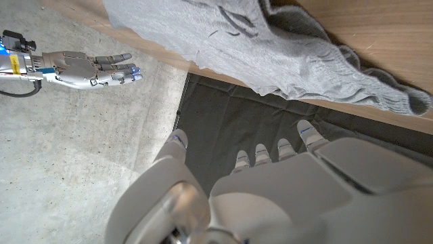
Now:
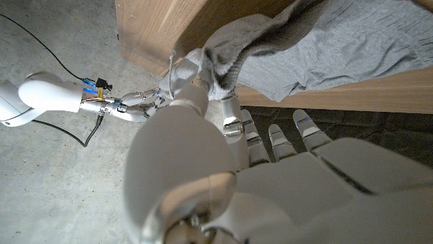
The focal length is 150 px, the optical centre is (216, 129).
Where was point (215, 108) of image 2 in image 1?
[169, 73]
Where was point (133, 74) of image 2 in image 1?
[42, 21]
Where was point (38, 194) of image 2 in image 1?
out of view
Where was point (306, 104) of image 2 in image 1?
hidden
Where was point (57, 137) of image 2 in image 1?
out of view
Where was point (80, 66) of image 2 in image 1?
out of view
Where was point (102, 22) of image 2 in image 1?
out of view
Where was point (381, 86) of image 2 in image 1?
hidden
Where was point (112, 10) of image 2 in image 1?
out of view
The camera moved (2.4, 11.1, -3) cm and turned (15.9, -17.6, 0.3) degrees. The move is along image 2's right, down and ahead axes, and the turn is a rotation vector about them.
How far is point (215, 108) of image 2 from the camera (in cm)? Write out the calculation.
In image 1: (169, 73)
Lens distortion: small, but non-square pixels can throw off triangulation
Estimated depth ≈ 114.4 cm
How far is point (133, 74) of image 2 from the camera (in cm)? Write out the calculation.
In image 1: (42, 21)
Lens distortion: small, but non-square pixels can throw off triangulation
Estimated depth ≈ 89.8 cm
